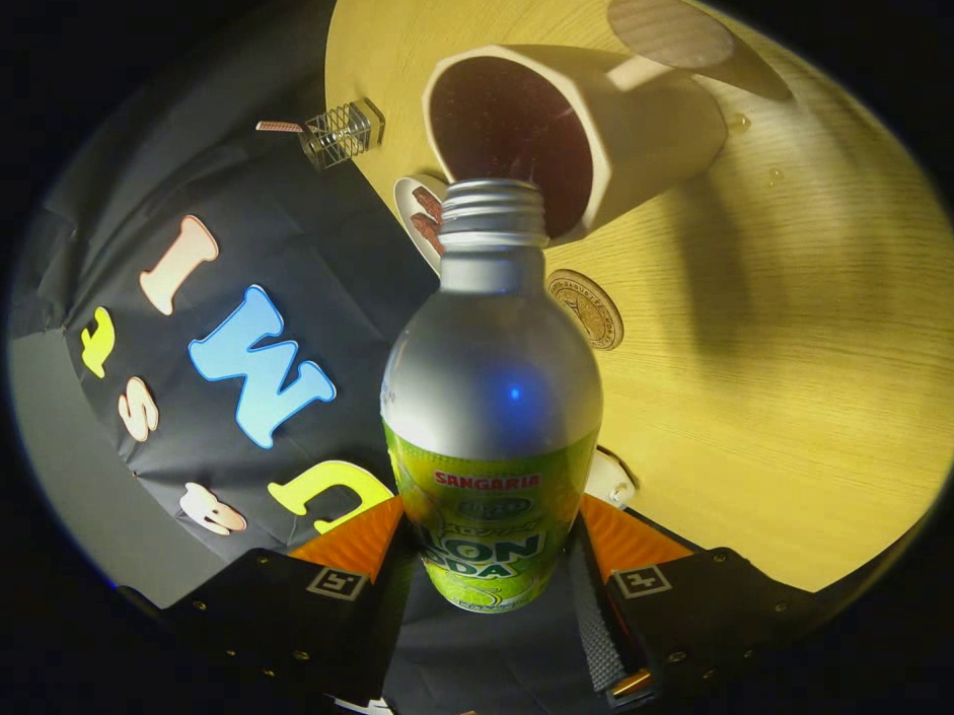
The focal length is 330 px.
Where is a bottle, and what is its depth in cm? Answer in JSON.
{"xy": [490, 391], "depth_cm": 7.4}
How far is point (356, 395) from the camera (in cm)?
70.9
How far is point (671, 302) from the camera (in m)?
0.210
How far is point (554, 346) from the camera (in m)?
0.080
